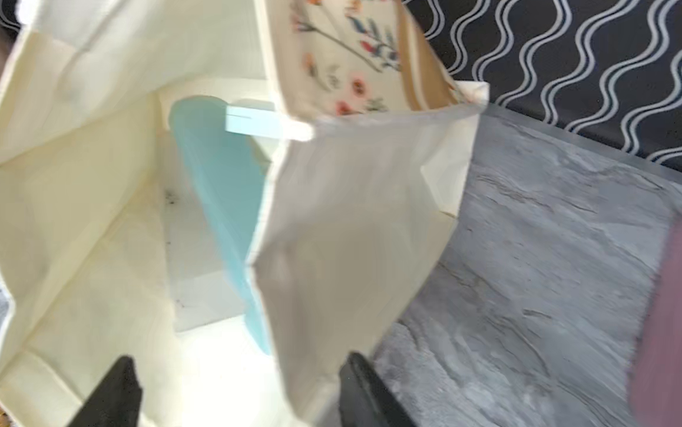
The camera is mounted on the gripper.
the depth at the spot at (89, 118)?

about 8.5in

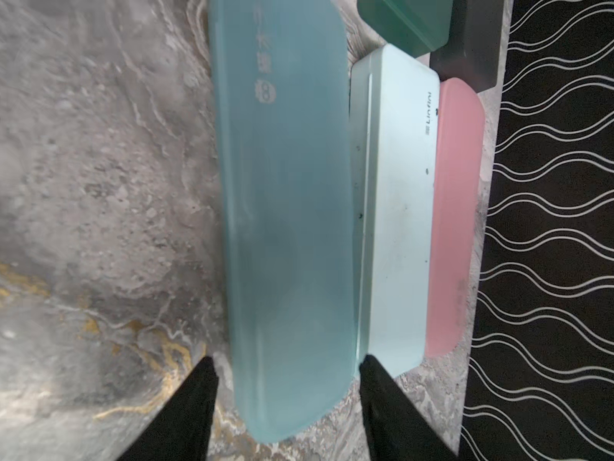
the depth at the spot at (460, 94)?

about 8.7in

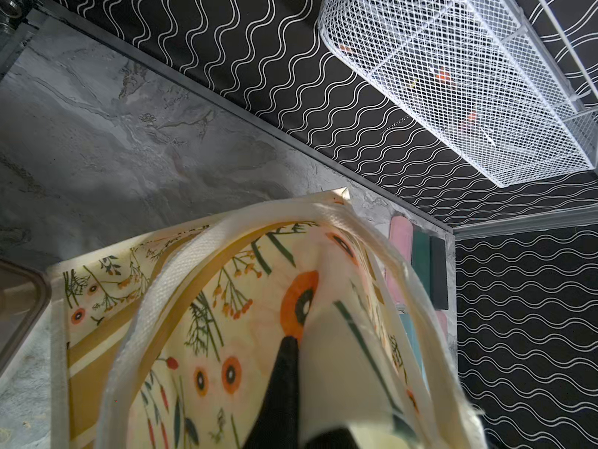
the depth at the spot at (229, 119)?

about 19.9in

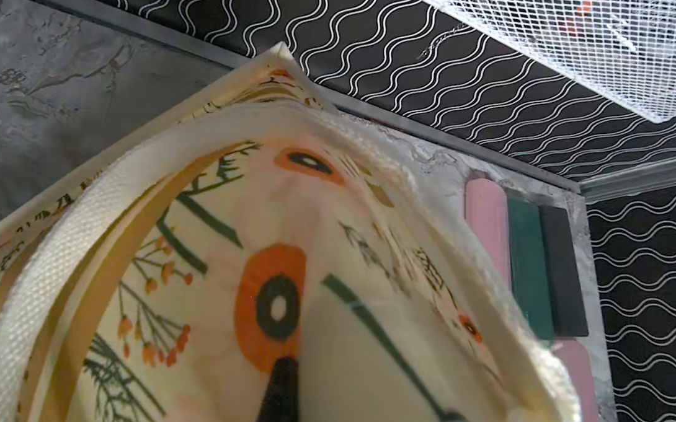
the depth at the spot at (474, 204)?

about 26.4in

